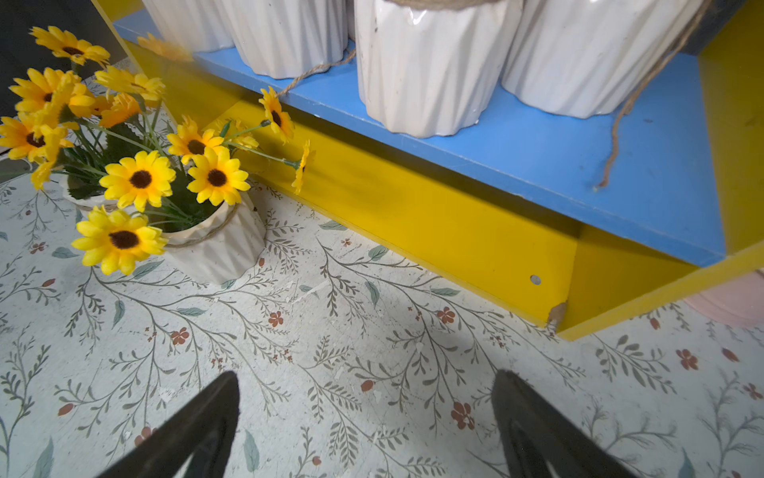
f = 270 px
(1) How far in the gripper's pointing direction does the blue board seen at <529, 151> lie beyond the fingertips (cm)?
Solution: Around 11.4 centimetres to go.
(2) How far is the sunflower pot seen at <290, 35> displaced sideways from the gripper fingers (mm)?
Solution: Close to 60 millimetres left.
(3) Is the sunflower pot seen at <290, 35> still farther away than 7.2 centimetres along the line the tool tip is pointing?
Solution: yes
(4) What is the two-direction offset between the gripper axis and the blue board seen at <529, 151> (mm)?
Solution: Shift 99 millimetres right and 56 millimetres up.
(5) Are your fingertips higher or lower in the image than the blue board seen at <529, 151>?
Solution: In the image, the fingertips appear lower than the blue board seen at <529, 151>.
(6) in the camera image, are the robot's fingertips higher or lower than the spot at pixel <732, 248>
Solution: The robot's fingertips are lower in the camera image.
